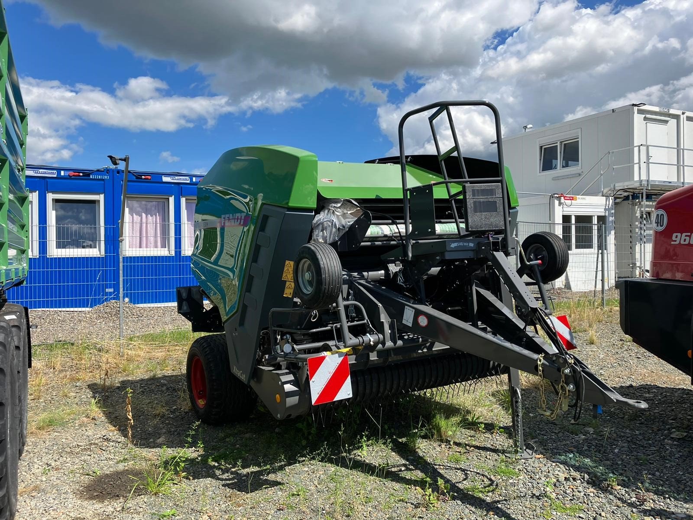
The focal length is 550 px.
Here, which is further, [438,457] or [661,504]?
[438,457]

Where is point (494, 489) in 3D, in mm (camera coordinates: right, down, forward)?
(954, 1475, 3537)

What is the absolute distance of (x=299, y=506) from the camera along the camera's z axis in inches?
133

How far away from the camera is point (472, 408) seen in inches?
197

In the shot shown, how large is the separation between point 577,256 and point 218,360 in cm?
1243

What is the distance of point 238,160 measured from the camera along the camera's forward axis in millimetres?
4504

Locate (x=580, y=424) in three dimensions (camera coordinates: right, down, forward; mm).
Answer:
(2014, 1418, 4730)

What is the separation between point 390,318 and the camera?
3859 mm

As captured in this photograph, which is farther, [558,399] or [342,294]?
[342,294]

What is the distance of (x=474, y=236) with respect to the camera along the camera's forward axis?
12.4ft

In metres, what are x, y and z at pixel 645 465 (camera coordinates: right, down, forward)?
(2.13, 1.46, 3.93)

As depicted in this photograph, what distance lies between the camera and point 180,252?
11648 millimetres

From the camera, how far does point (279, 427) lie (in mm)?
4805

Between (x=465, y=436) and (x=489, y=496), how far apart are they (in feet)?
3.49

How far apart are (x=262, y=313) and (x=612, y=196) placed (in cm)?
1374

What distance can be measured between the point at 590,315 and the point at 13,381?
974cm

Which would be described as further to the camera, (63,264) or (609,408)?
(63,264)

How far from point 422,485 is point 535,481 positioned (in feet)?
2.47

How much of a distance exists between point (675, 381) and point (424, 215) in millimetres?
4294

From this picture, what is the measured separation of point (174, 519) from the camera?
128 inches

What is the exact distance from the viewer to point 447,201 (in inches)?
191

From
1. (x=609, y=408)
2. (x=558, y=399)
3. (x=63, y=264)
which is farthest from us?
(x=63, y=264)

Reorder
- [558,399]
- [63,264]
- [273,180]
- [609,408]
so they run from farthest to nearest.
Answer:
[63,264], [609,408], [273,180], [558,399]
